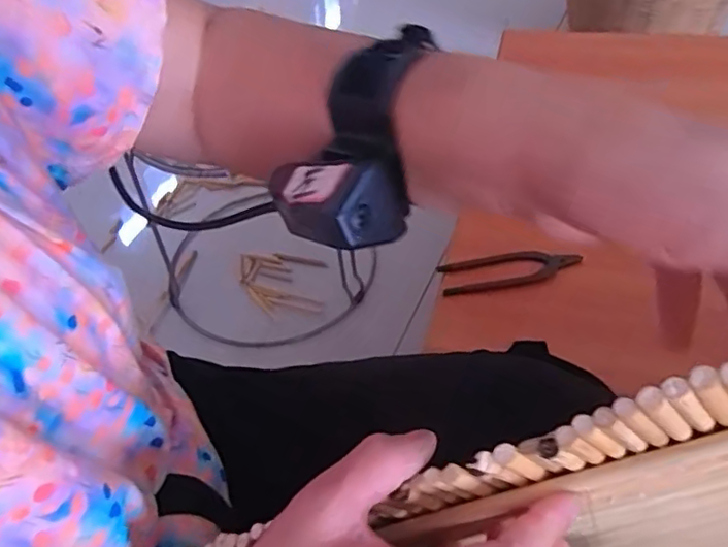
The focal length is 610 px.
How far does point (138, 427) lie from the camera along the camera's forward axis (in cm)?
31.0

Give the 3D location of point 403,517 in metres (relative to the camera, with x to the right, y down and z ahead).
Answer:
(0.018, 0.108, 0.264)

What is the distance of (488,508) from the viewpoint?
24.7cm

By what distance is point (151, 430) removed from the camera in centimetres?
32.0

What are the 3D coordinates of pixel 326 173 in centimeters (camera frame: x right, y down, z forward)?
(-1.5, -4.0, 24.7)

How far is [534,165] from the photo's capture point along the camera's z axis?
20.2 cm

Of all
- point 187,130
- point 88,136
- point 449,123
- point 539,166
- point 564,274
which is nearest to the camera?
point 539,166

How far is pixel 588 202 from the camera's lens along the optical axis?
19.0cm

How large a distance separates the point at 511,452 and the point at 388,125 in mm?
137

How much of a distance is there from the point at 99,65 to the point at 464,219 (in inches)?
20.73

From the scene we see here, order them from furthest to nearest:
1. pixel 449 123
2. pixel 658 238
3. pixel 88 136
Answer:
pixel 88 136 → pixel 449 123 → pixel 658 238

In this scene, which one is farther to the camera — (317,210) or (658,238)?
(317,210)

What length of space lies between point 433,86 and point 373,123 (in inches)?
1.26

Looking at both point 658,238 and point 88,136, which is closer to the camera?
point 658,238

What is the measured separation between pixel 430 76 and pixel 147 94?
0.15 metres

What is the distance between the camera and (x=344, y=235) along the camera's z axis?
0.23m

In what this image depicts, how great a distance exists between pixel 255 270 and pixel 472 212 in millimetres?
430

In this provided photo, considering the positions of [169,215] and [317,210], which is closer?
[317,210]

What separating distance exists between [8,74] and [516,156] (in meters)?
0.21

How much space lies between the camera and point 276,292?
973 millimetres

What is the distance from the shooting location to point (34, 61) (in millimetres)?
250

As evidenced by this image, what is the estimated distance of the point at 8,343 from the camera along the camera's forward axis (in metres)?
0.23

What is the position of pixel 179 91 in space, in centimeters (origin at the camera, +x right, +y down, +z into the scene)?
(-9.5, -9.4, 31.6)
